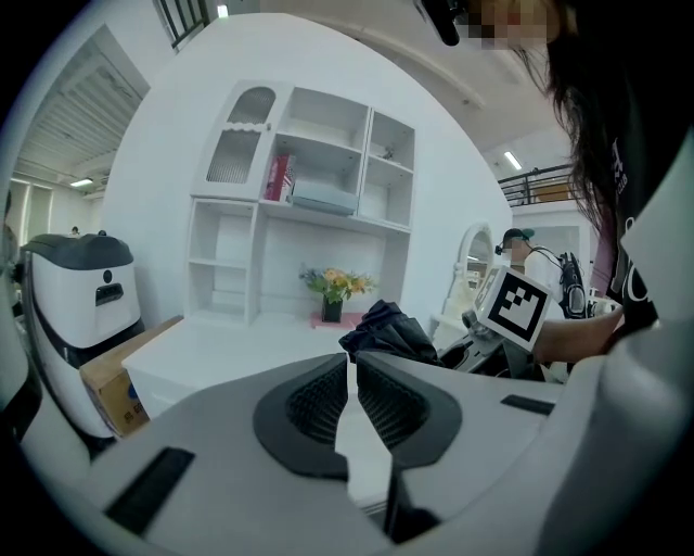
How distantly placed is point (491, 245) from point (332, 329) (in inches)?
64.82

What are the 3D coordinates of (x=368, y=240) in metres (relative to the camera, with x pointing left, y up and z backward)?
(-0.111, 0.209, -0.945)

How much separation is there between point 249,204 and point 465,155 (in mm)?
1804

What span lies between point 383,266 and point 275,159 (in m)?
0.795

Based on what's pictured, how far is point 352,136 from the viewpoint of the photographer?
807mm

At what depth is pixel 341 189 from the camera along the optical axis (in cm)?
85.4

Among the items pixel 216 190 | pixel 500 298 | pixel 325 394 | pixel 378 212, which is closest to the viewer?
pixel 325 394

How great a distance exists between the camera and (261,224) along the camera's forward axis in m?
0.653

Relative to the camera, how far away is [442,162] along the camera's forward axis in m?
1.049

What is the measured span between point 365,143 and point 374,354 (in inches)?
33.75

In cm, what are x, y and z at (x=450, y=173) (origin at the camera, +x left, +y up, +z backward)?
(-82.5, 84.0, -108.4)

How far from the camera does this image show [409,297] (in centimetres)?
109.3

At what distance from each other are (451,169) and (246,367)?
5.723ft

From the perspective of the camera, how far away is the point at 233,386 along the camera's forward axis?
0.197 ft

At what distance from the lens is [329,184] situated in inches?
32.81

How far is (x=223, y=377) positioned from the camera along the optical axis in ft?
1.007

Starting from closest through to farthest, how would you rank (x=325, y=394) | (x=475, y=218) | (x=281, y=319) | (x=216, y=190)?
(x=325, y=394), (x=216, y=190), (x=281, y=319), (x=475, y=218)

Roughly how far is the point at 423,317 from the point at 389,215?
2.609 feet

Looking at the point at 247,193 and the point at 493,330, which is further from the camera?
the point at 247,193

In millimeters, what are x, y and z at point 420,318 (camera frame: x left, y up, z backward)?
(-537, -324, -1165)

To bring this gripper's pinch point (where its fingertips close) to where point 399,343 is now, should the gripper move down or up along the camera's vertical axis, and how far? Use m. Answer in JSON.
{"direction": "down", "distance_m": 0.024}

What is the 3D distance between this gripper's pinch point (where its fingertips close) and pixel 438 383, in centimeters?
5.8

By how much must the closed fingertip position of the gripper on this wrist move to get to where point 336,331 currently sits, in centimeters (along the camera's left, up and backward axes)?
(6.4, -19.6, -59.8)

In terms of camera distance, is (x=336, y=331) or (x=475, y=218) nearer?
(x=336, y=331)

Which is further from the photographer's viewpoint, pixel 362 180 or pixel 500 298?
pixel 362 180

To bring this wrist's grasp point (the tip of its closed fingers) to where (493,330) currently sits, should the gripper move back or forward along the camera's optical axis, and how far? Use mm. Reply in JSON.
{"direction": "forward", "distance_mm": 23}

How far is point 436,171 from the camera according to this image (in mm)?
1035
